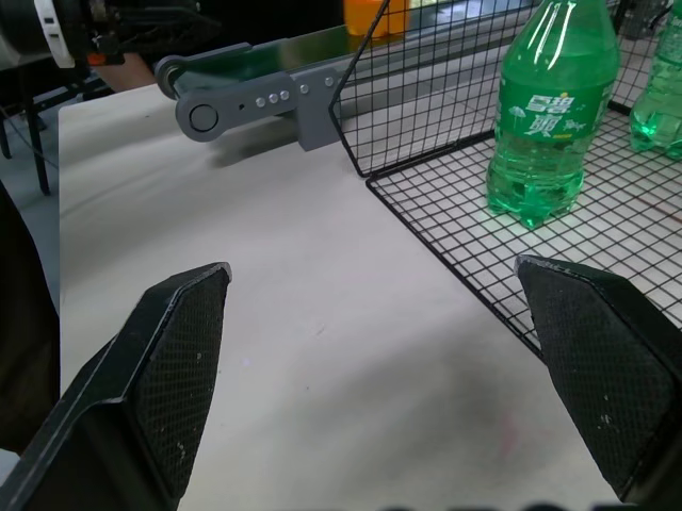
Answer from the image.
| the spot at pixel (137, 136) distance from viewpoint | 43.6 centimetres |
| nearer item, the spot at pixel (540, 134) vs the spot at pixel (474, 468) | The spot at pixel (474, 468) |
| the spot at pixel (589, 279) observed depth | 7.4 centimetres |
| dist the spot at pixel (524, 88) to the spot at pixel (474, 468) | 19.6 centimetres |
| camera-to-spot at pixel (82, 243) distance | 31.4 centimetres |
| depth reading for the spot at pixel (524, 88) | 23.0 centimetres |
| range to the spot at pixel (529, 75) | 22.7 centimetres |
